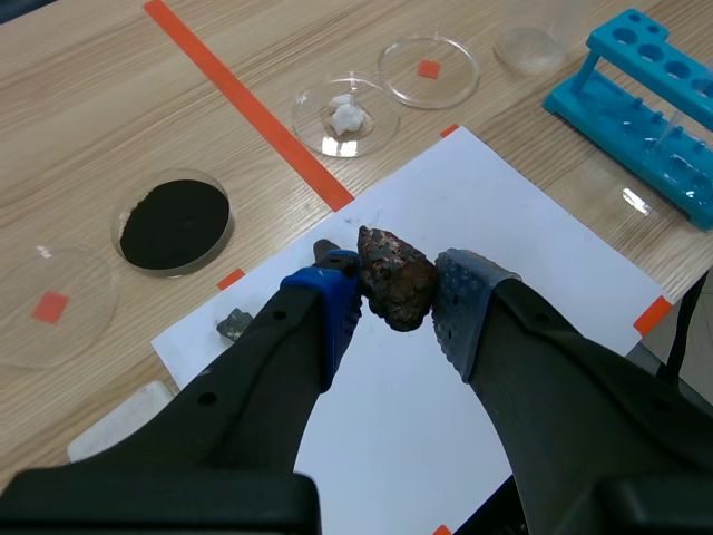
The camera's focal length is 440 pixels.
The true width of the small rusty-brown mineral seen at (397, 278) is 2.7 centimetres.
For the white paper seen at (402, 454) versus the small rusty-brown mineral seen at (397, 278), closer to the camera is the small rusty-brown mineral.
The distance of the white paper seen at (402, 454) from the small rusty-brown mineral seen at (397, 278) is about 16.2 centimetres.
